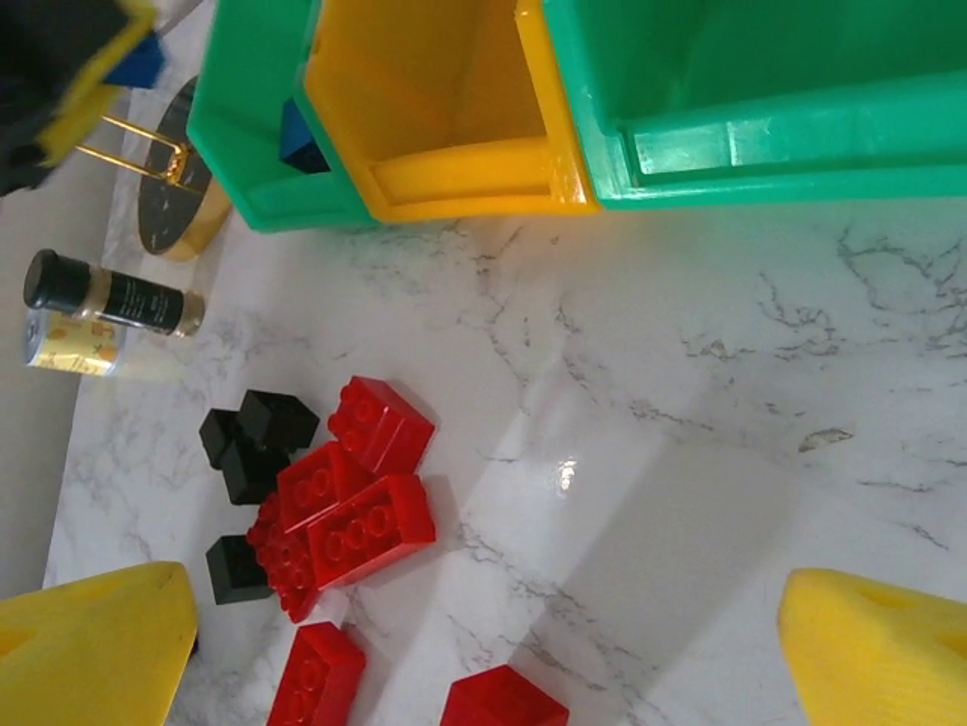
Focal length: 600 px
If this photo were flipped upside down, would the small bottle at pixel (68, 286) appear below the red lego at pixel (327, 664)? yes
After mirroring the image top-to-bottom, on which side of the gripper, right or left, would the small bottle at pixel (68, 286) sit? left
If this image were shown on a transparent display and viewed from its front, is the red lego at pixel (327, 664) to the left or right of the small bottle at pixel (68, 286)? right
